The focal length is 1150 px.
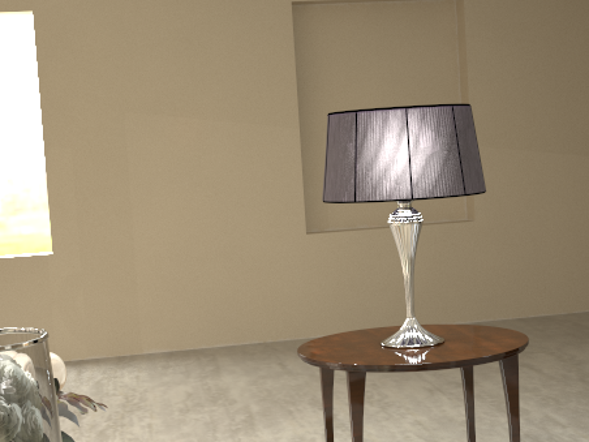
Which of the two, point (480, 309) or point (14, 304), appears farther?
point (480, 309)

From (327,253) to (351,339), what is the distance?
3240 mm

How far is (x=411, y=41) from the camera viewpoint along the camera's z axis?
6913 millimetres

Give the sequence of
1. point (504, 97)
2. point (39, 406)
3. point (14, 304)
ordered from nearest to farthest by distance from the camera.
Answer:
point (39, 406) → point (14, 304) → point (504, 97)

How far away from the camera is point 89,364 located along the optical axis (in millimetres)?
6341

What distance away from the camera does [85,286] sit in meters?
6.49

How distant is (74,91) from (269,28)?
1.15m

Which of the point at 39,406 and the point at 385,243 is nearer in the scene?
the point at 39,406

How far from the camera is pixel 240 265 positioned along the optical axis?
21.8ft

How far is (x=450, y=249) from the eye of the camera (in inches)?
270

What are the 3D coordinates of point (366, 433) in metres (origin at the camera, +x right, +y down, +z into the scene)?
(0.28, 0.81, 4.39)

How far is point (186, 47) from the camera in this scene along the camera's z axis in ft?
21.4

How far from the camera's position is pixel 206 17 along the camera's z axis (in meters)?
6.55

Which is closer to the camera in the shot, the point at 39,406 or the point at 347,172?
the point at 39,406

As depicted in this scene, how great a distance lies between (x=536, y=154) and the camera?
6.94 metres

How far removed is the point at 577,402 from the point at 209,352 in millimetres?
2432

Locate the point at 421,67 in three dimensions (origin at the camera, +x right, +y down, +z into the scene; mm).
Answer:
(763, -922, 6932)

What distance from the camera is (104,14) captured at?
6446 millimetres

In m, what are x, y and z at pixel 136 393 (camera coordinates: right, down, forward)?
(-0.75, 0.81, 5.46)

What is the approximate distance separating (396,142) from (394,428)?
65.4 inches

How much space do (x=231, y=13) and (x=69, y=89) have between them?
1001 mm

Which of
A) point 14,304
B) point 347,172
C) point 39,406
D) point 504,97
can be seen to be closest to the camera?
point 39,406

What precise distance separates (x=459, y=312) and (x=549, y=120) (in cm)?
128
